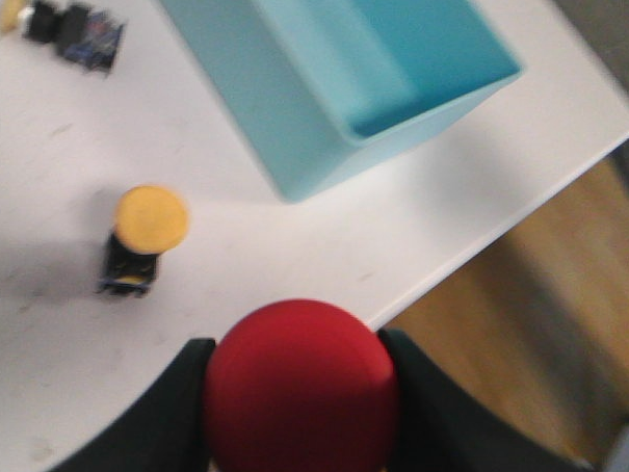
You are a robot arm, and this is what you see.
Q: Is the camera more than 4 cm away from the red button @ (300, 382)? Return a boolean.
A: True
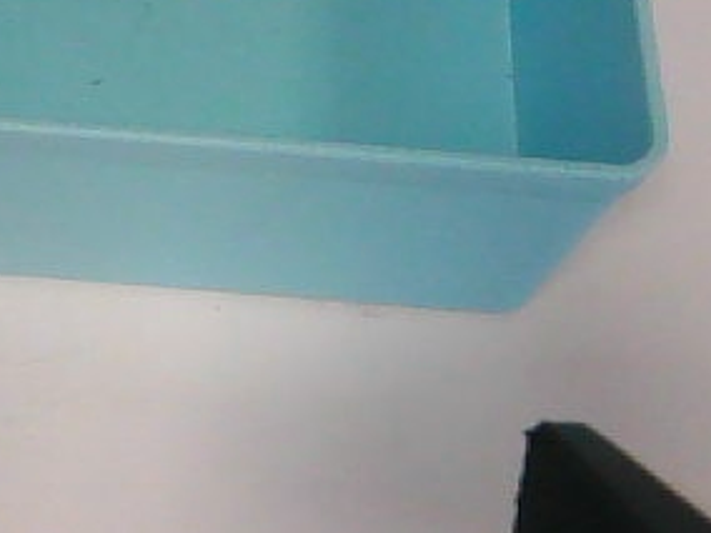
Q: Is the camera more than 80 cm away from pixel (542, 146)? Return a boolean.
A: False
